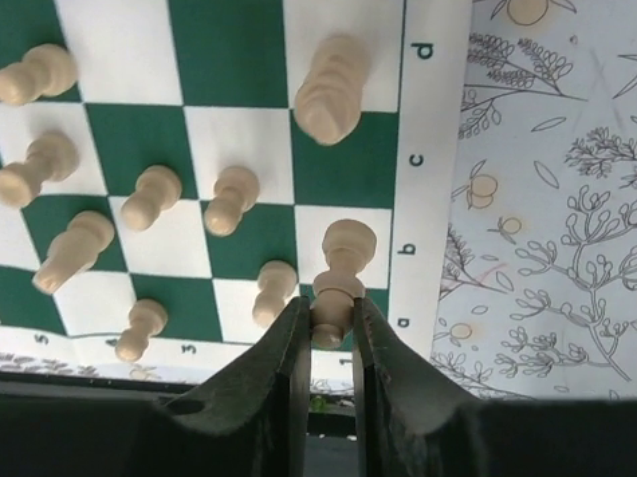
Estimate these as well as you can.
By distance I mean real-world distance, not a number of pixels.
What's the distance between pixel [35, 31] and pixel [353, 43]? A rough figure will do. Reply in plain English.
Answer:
It's about 0.10 m.
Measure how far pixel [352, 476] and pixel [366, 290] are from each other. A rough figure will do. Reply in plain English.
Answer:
It comes to 0.13 m.
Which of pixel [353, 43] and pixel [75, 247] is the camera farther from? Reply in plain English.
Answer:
pixel [75, 247]
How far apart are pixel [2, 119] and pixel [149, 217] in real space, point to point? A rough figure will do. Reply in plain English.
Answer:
Around 0.07 m.
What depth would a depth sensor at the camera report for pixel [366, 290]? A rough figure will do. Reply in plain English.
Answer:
It's about 0.22 m away.
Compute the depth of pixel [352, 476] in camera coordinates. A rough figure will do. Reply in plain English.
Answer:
The camera is 0.28 m from pixel [352, 476].
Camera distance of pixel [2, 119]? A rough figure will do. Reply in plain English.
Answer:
It's 0.19 m away.
